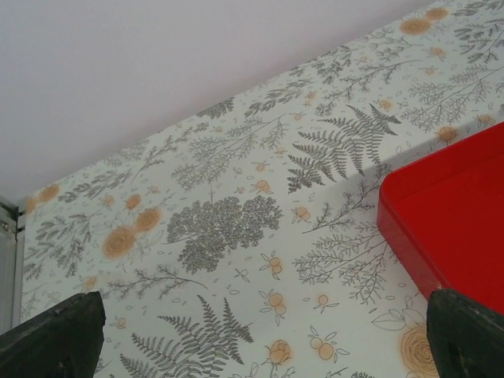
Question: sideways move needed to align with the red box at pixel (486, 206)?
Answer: right 205 millimetres

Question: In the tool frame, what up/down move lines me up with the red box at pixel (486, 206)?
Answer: down 78 millimetres

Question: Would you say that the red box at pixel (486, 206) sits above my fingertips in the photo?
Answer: yes

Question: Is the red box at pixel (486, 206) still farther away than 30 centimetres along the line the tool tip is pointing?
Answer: no

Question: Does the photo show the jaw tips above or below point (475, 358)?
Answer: above

